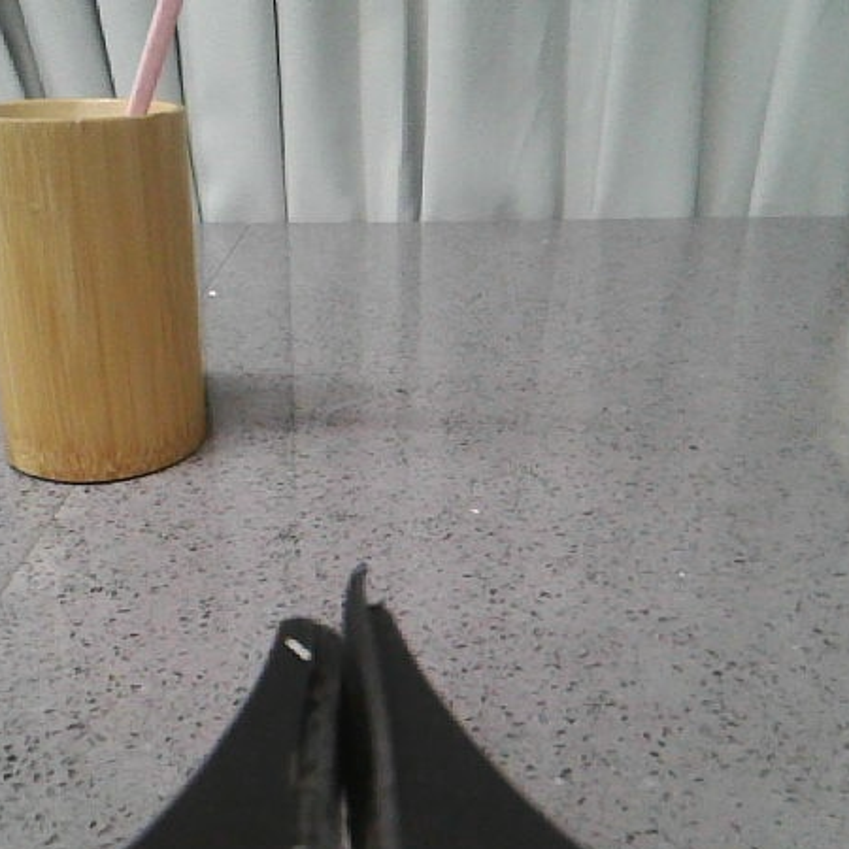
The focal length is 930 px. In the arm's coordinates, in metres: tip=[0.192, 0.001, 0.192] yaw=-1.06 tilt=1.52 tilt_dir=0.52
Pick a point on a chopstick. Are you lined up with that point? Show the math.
Chopstick: at (153, 57)
Where the gripper would land if lowered vertically: below the picture
Error right in the picture ≈ -0.055 m
Error up in the picture ≈ 0.235 m
Picture right, in the arm's axes = (cos(yaw), sin(yaw)) = (cos(-1.06), sin(-1.06)) = (0.489, -0.872)
Picture up, in the arm's axes = (-sin(yaw), cos(yaw)) = (0.872, 0.489)
Move = error right · picture right + error up · picture up = -0.055 · (0.489, -0.872) + 0.235 · (0.872, 0.489) = (0.178, 0.163) m
New position = tip + move = (0.192, 0.001) + (0.178, 0.163) = (0.370, 0.164) m
Length of the move = √(0.178² + 0.163²) = 0.241 m
Lined up (within 0.02 m)? 0.241 ≥ 0.02, so no
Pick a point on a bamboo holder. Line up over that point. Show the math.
Bamboo holder: at (91, 283)
Where the gripper would land if lowered vertically: below the picture
Error right in the picture ≈ -0.084 m
Error up in the picture ≈ 0.219 m
Picture right, in the arm's axes = (cos(yaw), sin(yaw)) = (cos(-1.06), sin(-1.06)) = (0.489, -0.872)
Picture up, in the arm's axes = (-sin(yaw), cos(yaw)) = (0.872, 0.489)
Move = error right · picture right + error up · picture up = -0.084 · (0.489, -0.872) + 0.219 · (0.872, 0.489) = (0.150, 0.180) m
New position = tip + move = (0.192, 0.001) + (0.150, 0.180) = (0.342, 0.181) m
Length of the move = √(0.150² + 0.180²) = 0.234 m
Already lined up (within 0.02 m)? 0.234 ≥ 0.02, so no
